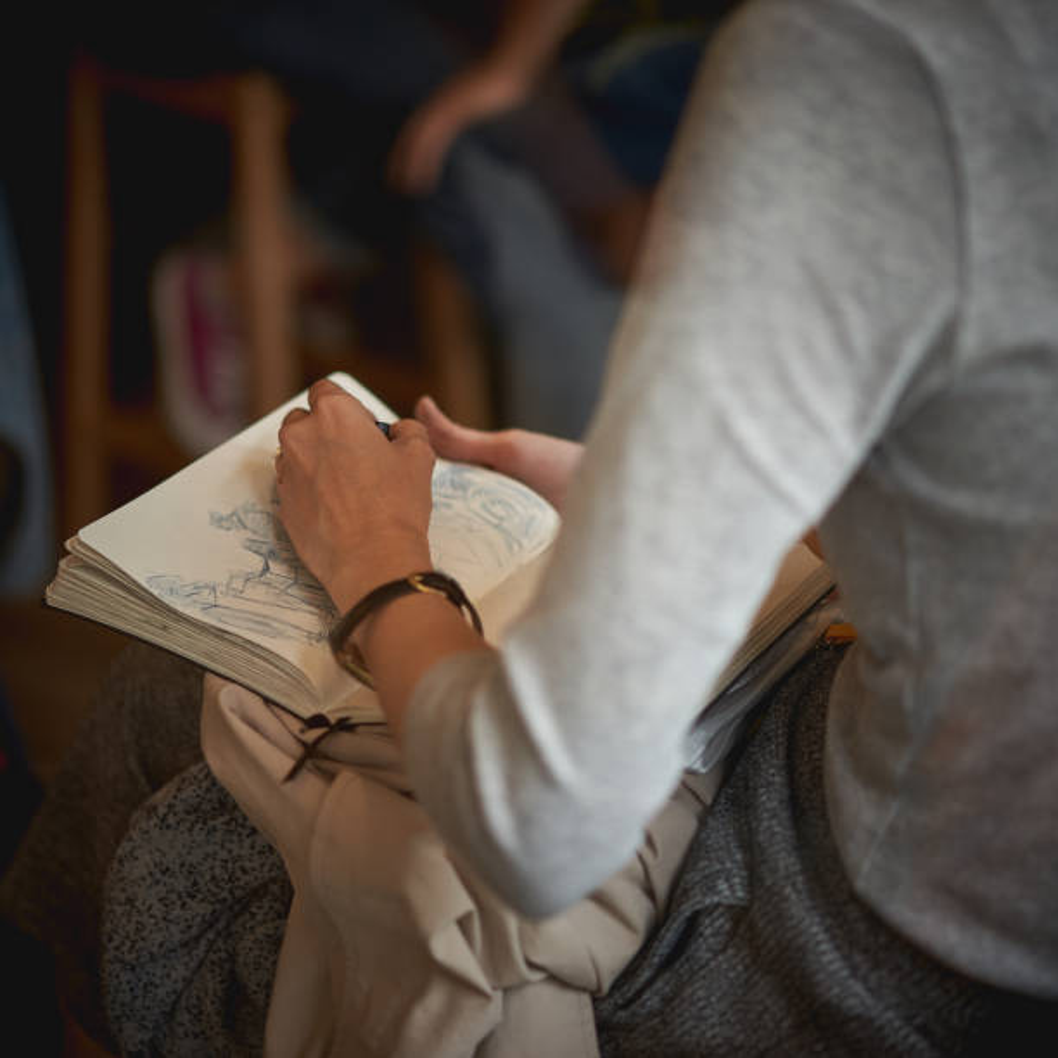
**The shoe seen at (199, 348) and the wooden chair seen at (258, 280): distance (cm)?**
13.6 centimetres

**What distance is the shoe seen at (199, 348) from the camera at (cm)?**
141.9 centimetres

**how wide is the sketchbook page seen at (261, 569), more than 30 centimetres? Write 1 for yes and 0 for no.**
0

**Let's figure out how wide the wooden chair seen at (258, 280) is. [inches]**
14.7 inches

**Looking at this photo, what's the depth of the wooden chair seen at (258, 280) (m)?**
1.306 metres

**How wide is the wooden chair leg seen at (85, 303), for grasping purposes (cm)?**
3.3 centimetres

